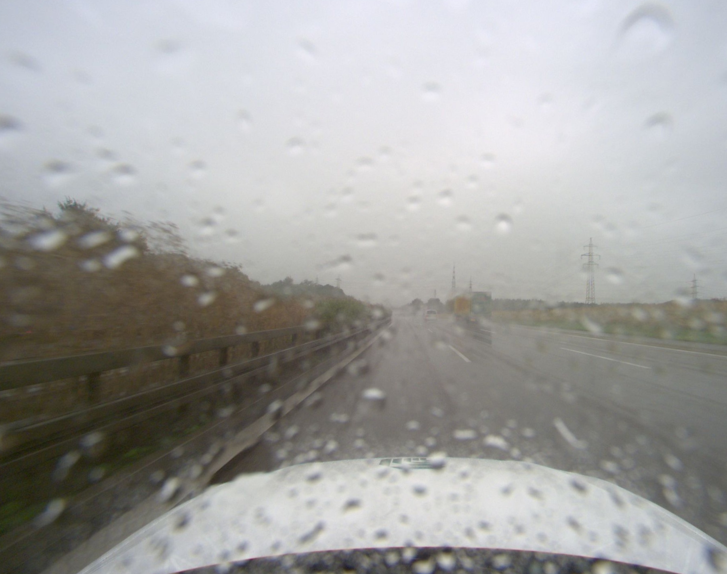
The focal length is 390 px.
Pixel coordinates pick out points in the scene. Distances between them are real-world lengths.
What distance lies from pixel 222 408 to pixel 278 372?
2626 millimetres

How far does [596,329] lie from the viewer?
2746cm

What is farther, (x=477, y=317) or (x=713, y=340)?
(x=477, y=317)

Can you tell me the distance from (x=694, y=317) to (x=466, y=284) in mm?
23913

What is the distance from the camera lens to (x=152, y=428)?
4.36 m

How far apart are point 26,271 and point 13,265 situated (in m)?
0.14

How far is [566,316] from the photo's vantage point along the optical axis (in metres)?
40.5

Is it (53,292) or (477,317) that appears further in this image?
(477,317)

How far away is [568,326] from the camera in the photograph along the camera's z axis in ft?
107

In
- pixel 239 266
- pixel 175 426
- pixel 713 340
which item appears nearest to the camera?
pixel 175 426

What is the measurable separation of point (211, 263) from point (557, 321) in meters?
41.9

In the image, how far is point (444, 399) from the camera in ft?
20.8

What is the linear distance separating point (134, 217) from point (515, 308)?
141 ft

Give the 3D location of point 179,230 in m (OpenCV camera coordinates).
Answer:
(-2.46, -0.74, 5.71)

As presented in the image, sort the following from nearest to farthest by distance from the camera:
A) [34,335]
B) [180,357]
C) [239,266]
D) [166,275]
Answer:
[34,335], [166,275], [180,357], [239,266]

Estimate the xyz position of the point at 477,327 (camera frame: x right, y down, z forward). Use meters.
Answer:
(13.35, 4.62, 44.04)

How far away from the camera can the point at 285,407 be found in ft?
20.8

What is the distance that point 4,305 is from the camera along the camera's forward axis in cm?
368

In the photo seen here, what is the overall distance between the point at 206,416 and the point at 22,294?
233 cm

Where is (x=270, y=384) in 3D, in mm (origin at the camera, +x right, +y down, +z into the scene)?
(-1713, 1830, 7542)

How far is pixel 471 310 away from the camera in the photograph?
145ft

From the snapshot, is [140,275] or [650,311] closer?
[140,275]

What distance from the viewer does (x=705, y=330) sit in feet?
66.4
